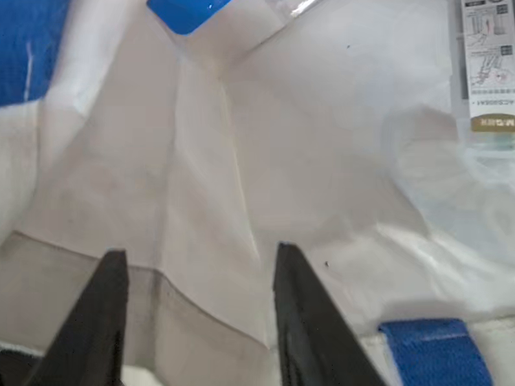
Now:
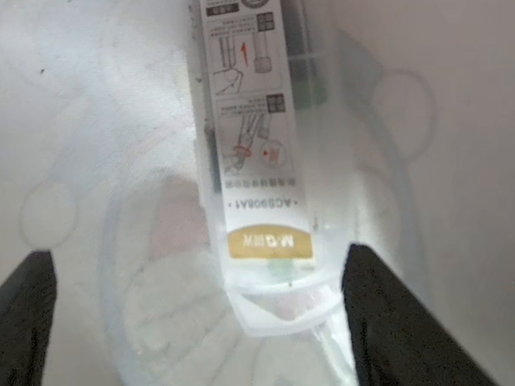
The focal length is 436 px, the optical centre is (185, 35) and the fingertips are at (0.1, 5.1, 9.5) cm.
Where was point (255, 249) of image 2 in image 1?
[489, 126]
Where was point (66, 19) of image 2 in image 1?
[368, 19]
